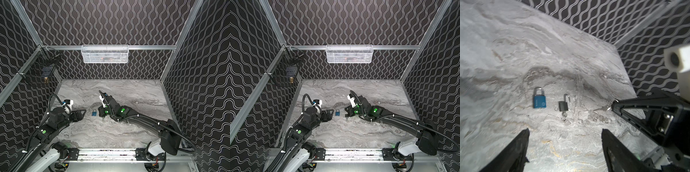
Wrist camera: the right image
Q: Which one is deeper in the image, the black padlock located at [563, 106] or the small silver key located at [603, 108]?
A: small silver key
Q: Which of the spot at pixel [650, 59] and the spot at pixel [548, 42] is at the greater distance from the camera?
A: spot at pixel [650, 59]
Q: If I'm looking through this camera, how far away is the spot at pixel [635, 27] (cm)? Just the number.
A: 76.4
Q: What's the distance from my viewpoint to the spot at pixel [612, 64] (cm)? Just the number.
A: 69.3
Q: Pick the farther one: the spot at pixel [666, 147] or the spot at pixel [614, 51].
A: spot at pixel [614, 51]
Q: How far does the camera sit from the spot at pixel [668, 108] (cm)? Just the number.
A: 14.8
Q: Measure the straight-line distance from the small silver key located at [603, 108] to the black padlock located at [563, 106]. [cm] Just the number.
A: 22.5
